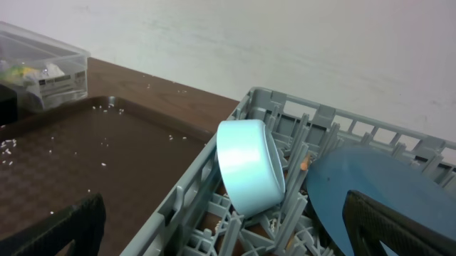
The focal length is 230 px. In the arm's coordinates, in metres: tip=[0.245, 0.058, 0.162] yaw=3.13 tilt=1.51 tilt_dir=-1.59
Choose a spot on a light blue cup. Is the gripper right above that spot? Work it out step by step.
Light blue cup: pixel (249, 161)
Where the gripper would land: below the image
Error right in the image ≈ 0.033 m
Error up in the image ≈ 0.118 m
Image right, in the arm's axes = (cos(yaw), sin(yaw)) = (cos(3.13), sin(3.13)) = (-1.000, 0.012)
Image up, in the arm's axes = (-sin(yaw), cos(yaw)) = (-0.012, -1.000)
Move = error right × image right + error up × image up = 0.033 × (-1.000, 0.012) + 0.118 × (-0.012, -1.000) = (-0.034, -0.118) m
Target = tip + move = (0.245, 0.058) + (-0.034, -0.118) = (0.211, -0.060) m
Length of the move = √((-0.034)² + (-0.118)²) = 0.123 m
Lined up (within 0.02 m)? 0.123 ≥ 0.02, so no
